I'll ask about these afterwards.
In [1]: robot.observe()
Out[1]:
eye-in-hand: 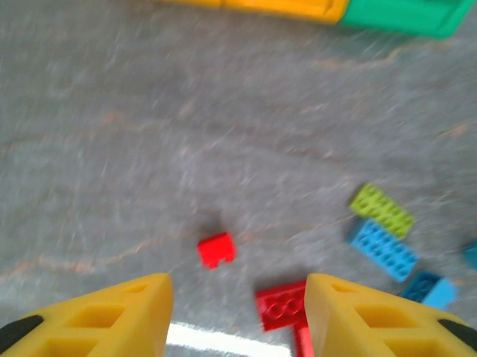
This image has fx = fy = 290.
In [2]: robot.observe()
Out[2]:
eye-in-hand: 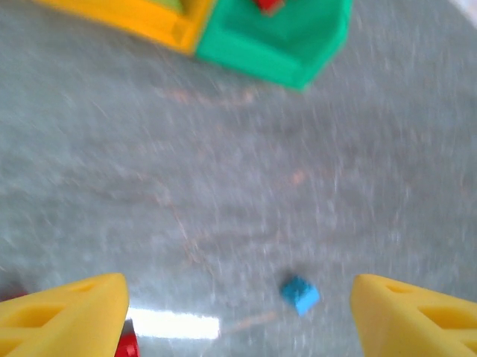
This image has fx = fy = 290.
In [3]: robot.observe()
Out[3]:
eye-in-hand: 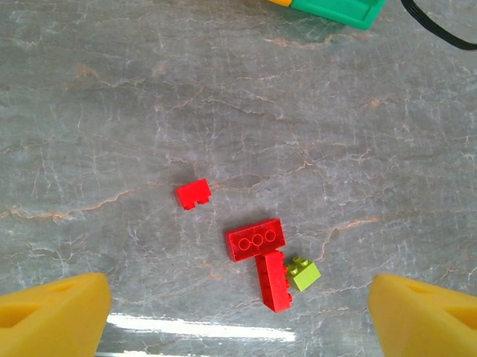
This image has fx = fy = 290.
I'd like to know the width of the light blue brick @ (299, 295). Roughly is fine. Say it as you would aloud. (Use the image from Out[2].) four centimetres
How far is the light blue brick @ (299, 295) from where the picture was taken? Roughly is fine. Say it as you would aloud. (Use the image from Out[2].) thirty-three centimetres
